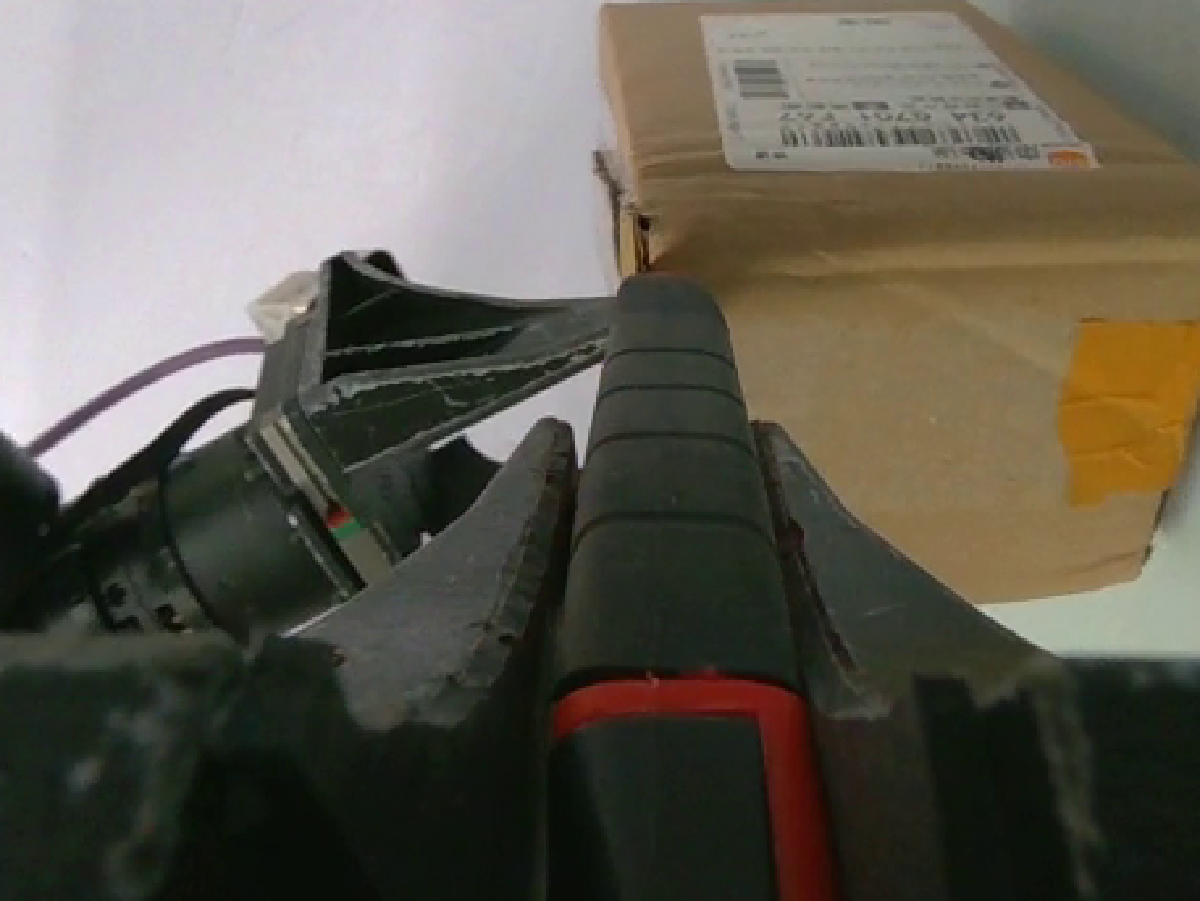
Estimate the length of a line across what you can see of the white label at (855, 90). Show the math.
Real size ≈ 7.5 cm
Endpoints: (715, 90), (1030, 90)
Apparent size = 1030 - 715 = 315 px
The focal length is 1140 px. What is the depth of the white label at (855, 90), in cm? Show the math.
Distance = focal length * real size / apparent size = 1140 * 7.5 / 315 = 27.1 cm
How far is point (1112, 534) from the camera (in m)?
0.263
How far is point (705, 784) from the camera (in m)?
0.075
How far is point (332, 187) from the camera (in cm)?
77.2
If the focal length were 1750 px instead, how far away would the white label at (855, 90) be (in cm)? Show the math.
Distance = focal length * real size / apparent size = 1750 * 7.5 / 315 = 41.7 cm
